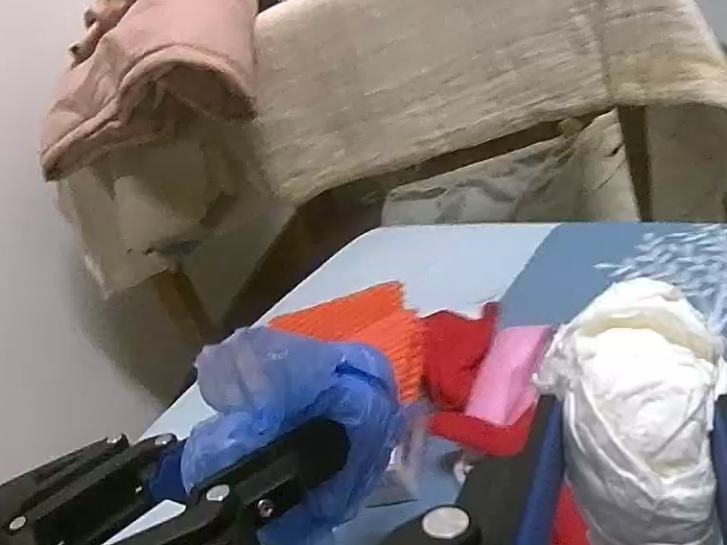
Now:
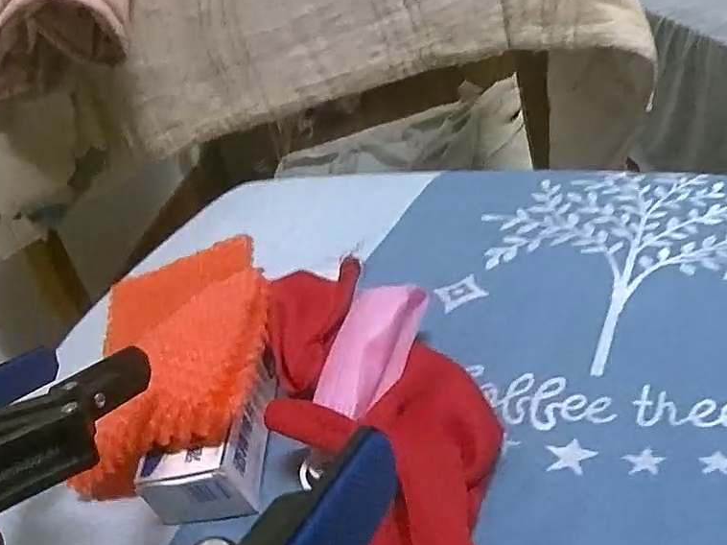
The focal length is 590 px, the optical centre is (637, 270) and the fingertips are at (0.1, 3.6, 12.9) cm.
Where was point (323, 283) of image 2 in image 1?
[467, 322]
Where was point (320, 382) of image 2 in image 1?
[471, 399]
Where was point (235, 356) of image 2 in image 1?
[401, 380]
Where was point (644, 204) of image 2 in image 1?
out of view
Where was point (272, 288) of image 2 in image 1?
[425, 325]
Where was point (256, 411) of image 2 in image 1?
[417, 422]
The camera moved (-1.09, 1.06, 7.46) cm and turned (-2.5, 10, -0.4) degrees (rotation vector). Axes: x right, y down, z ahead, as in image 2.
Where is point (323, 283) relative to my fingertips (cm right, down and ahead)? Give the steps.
Same point in image 1: (467, 322)
Lens distortion: too large to triangulate
Depth by eye ≈ 28.5 cm
Right of the camera ≈ -16.9 cm
Down from the camera ≈ 0.7 cm
From the fingertips = (right, down, depth) − fingertips = (-16.9, 0.7, 28.5) − (0.1, 3.6, 12.9) = (-17.0, -2.9, 15.6) cm
Would the fingertips close on that exact spot? no
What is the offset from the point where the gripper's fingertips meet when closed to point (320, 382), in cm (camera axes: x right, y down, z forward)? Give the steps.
Same point in image 1: (471, 399)
Lens distortion: too large to triangulate
Depth by eye ≈ 22.6 cm
Right of the camera ≈ -13.8 cm
Down from the camera ≈ 4.8 cm
From the fingertips = (right, down, depth) − fingertips = (-13.8, 4.8, 22.6) − (0.1, 3.6, 12.9) = (-13.9, 1.2, 9.7) cm
Would the fingertips close on that exact spot? no
